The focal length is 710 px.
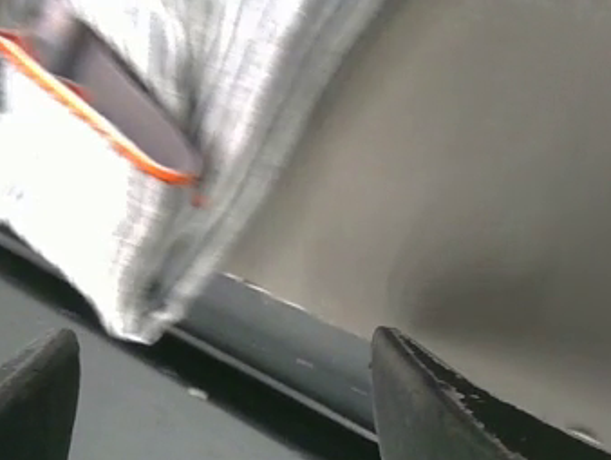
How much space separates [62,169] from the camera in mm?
158

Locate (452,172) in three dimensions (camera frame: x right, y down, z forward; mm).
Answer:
(28, -11, 138)

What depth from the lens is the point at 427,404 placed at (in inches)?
4.26

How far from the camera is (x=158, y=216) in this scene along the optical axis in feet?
0.479

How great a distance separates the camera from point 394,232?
15.0 centimetres

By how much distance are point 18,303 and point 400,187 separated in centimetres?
16.0

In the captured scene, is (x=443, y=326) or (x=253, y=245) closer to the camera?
(x=443, y=326)

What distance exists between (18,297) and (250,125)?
143 mm

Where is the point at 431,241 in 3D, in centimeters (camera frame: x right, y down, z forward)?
(2.5, 0.2, 14.5)

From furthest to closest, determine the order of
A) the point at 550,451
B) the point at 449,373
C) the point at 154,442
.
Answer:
the point at 154,442, the point at 449,373, the point at 550,451

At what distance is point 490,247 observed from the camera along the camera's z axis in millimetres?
138

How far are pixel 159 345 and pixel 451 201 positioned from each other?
0.113m

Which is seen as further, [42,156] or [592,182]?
[42,156]

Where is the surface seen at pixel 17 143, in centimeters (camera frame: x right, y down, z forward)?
(-7.0, -2.1, 16.6)

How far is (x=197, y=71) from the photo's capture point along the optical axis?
0.479 feet

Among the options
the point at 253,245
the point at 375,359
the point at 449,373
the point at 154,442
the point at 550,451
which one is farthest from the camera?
the point at 154,442

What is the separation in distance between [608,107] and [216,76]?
72mm

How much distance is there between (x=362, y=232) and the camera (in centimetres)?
15.4

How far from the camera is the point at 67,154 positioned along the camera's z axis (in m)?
0.155

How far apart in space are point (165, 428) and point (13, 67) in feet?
0.375

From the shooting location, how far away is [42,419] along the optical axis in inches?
4.49

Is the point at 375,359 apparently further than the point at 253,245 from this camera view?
No
